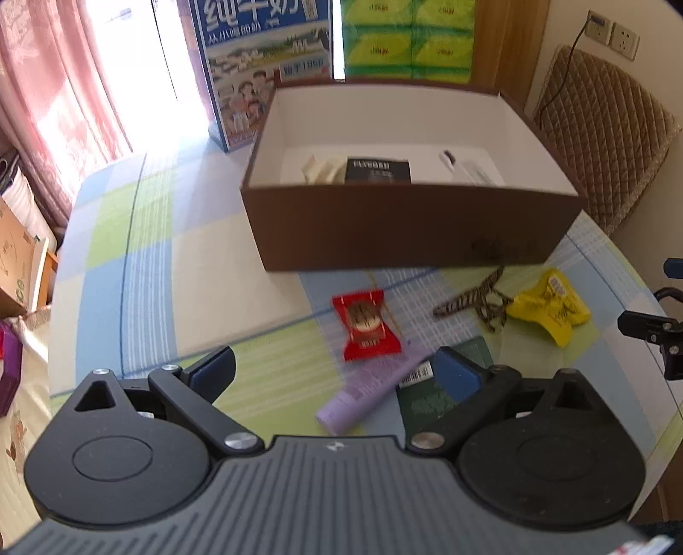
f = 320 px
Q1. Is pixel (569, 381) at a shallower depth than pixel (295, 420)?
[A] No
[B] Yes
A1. B

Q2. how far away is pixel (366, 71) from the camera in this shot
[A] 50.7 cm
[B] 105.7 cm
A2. A

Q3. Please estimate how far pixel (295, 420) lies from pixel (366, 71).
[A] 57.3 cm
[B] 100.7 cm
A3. A

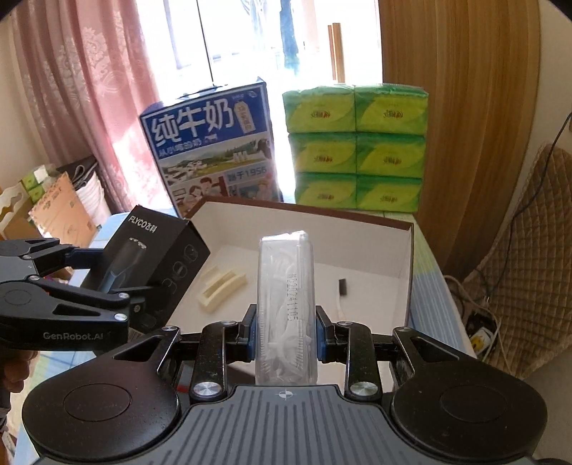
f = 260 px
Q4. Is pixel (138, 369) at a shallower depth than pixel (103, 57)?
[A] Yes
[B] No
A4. A

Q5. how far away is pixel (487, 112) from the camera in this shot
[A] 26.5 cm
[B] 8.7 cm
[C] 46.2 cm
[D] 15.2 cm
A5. C

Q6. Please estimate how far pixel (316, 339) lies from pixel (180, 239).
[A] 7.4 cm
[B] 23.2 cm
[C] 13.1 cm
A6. C

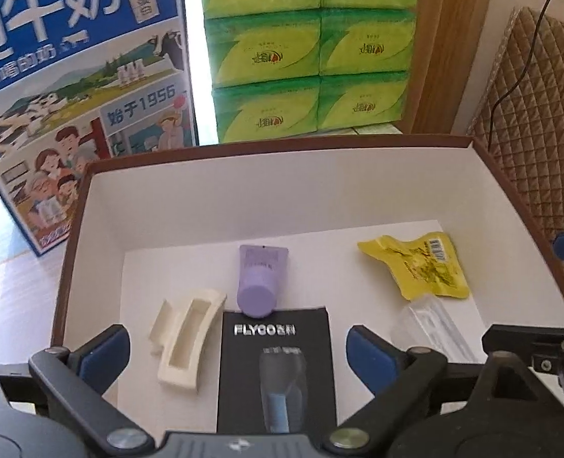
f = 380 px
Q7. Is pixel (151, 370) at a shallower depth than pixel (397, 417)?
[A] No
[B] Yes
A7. A

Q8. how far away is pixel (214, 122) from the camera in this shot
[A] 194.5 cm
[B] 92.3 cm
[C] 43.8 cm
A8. C

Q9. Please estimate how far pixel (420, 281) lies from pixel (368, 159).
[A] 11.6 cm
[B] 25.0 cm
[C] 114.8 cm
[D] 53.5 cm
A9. A

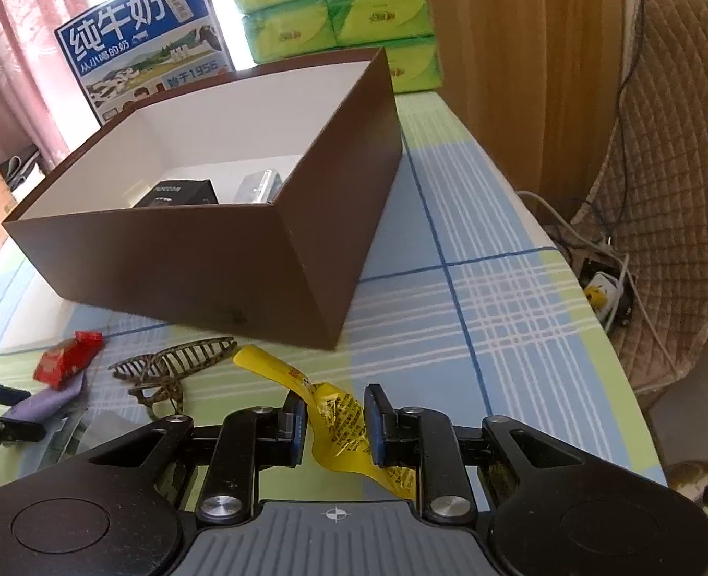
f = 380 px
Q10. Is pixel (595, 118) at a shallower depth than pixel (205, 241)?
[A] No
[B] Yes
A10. A

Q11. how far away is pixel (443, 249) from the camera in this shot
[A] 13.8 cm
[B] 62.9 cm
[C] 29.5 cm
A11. C

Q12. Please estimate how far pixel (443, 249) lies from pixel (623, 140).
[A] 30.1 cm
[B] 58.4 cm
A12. B

